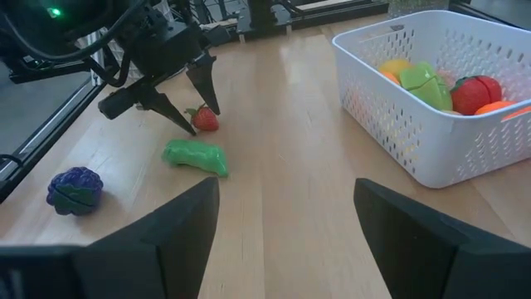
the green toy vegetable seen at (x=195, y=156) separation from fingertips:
20.9 centimeters
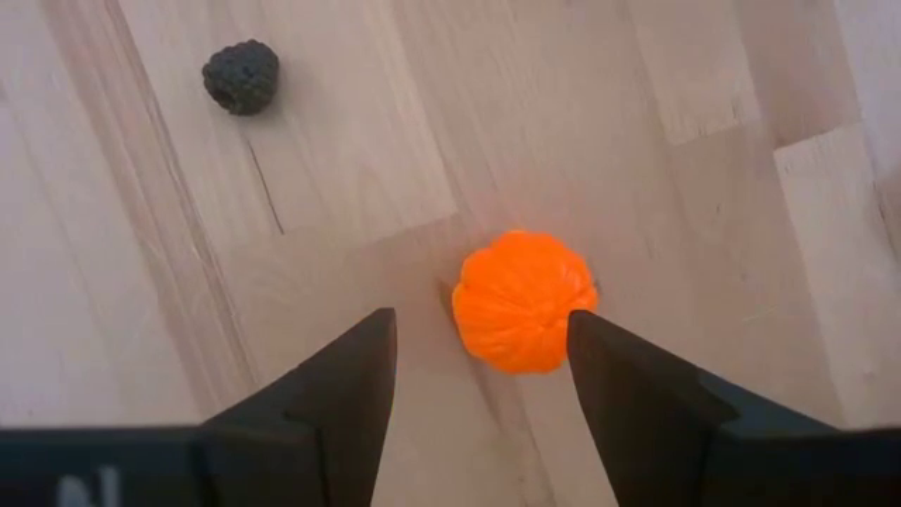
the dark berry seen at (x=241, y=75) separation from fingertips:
11.9 centimeters
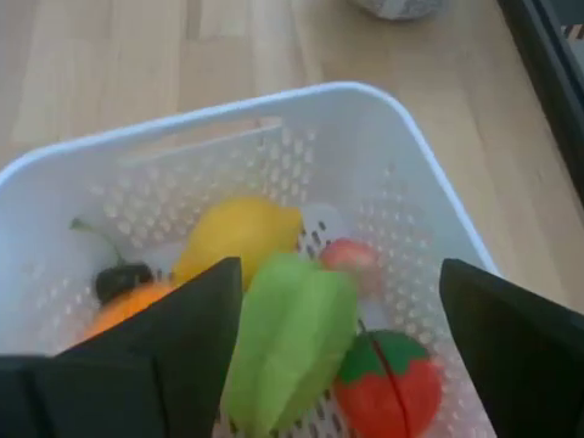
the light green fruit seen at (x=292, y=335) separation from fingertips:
4.8 centimeters
